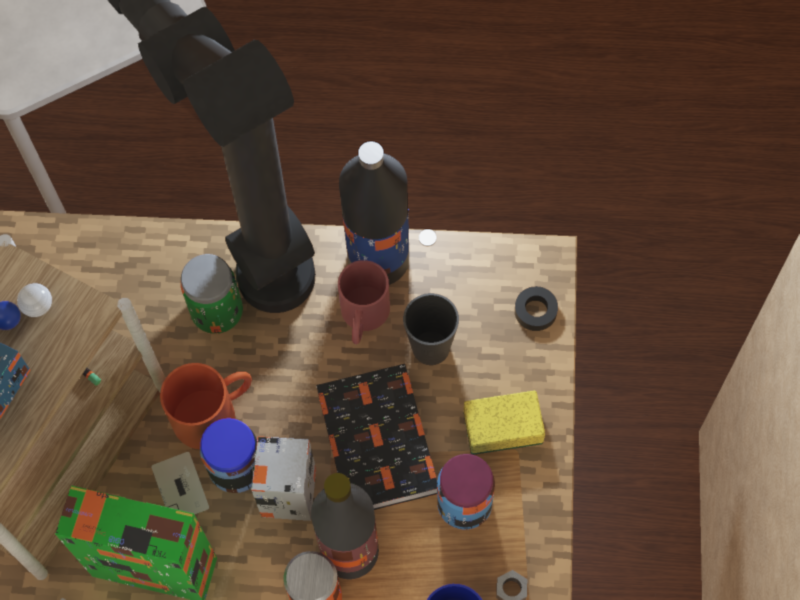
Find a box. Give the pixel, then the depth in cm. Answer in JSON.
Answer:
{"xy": [284, 478], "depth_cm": 192.3}

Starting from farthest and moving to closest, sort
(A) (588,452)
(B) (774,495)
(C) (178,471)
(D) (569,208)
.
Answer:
(D) (569,208)
(A) (588,452)
(B) (774,495)
(C) (178,471)

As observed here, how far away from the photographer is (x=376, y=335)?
2136mm

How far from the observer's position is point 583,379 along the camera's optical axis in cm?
302.3

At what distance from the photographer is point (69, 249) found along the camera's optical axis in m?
2.197

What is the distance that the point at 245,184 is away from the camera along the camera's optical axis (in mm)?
1834

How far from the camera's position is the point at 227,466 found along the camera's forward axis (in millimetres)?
1960

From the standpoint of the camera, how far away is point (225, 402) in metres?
2.000

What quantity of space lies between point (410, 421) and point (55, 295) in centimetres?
50.5

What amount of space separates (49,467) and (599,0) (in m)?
1.908

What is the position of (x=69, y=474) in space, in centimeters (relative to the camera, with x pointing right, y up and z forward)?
(-44.0, -23.3, 205.0)

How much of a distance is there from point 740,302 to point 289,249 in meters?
1.330

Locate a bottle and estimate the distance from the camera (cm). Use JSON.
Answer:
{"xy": [346, 527], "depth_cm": 181.1}

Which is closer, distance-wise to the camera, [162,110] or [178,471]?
[178,471]

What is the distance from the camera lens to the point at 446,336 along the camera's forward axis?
2.119m

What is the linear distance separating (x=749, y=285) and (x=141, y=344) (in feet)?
5.085

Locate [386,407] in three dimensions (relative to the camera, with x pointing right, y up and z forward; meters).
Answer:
(-0.018, -0.144, 2.066)

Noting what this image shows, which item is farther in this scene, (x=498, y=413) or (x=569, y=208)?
(x=569, y=208)

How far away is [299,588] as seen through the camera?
1.875 m
